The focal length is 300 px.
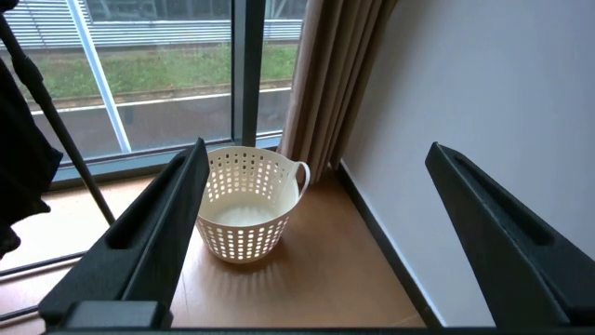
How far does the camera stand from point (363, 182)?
1.394 metres

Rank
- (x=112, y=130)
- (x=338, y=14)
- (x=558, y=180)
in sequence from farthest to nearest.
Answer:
1. (x=112, y=130)
2. (x=338, y=14)
3. (x=558, y=180)

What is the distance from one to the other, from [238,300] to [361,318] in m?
0.459

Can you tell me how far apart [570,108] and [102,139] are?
1.613 meters

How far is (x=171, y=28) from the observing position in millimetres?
1099

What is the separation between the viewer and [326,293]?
1.155 meters

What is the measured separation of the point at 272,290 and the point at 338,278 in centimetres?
27.0

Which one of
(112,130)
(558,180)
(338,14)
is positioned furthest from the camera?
(112,130)

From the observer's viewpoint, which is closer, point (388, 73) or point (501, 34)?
point (501, 34)

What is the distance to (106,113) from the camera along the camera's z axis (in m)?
1.272

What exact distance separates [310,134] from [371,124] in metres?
0.255

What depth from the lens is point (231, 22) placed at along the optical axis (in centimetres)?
114.5

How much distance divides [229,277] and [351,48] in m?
0.937

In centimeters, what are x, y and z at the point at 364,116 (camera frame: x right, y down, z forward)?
(29.2, -21.5, 128.7)

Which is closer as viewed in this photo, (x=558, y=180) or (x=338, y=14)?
(x=558, y=180)

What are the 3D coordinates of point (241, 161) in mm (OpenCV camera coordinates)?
(-232, -24, 1273)

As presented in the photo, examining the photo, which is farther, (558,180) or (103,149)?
(103,149)

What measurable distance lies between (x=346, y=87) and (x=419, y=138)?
353mm

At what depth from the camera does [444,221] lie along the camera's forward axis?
0.963 metres

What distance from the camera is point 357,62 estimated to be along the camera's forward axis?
1.103 meters

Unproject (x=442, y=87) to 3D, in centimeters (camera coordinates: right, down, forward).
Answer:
(42.6, -23.4, 87.7)

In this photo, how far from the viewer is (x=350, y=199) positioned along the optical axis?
1490mm

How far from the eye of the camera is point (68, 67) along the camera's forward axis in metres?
1.082
